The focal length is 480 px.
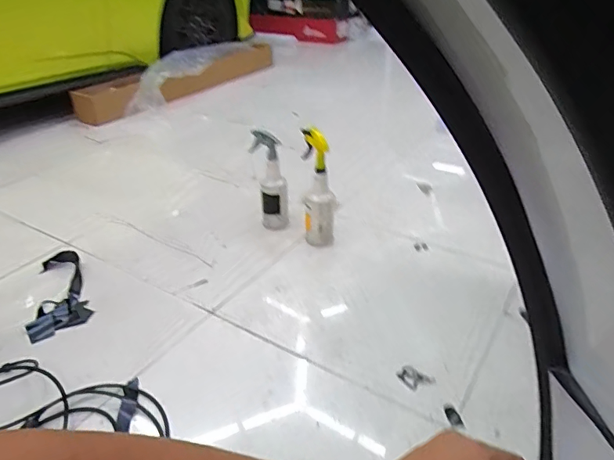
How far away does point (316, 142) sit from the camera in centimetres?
135.2

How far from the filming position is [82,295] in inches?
48.98

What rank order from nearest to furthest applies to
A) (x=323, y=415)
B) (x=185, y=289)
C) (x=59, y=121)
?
1. (x=323, y=415)
2. (x=185, y=289)
3. (x=59, y=121)

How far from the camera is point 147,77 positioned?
2685mm

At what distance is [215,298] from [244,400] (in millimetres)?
327

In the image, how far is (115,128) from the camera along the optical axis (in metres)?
2.375

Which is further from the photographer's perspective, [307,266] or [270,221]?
[270,221]

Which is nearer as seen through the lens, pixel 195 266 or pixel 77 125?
pixel 195 266

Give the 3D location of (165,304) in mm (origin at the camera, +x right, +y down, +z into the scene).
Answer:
(-372, 197, 1242)

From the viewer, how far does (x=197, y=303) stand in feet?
4.038

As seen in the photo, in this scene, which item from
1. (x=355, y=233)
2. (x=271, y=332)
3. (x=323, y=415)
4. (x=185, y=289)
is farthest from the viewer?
(x=355, y=233)

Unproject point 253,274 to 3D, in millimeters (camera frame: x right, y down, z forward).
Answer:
(-150, 124, 1330)

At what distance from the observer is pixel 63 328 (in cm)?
115.8

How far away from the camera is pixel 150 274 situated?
1330 millimetres

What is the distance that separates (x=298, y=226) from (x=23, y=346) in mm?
843

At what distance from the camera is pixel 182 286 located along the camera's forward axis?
1.285 m

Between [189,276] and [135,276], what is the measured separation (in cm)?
14.9

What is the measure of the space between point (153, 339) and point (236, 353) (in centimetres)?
23.6

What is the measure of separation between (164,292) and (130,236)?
38.0 cm

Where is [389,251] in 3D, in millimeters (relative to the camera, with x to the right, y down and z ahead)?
(248, 65, 1450)

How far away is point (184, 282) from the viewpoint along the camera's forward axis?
129.2 cm

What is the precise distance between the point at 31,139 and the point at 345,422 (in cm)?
217.2

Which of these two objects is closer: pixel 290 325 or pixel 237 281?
pixel 290 325
